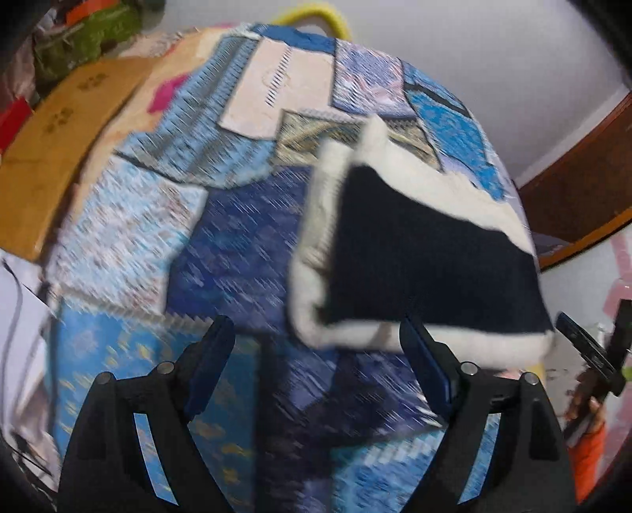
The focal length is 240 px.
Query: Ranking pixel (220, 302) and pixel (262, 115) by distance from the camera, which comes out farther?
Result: pixel (262, 115)
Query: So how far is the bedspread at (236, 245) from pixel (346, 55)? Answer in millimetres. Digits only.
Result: 521
